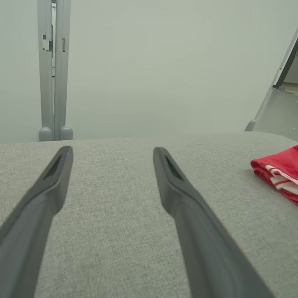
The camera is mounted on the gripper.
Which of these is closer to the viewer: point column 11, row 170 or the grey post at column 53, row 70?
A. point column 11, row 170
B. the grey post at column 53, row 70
A
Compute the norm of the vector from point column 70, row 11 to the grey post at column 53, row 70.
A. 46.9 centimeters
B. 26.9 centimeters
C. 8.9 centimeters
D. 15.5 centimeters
D
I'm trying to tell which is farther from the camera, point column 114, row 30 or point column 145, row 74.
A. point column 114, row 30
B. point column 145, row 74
B
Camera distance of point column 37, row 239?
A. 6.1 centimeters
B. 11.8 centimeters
A
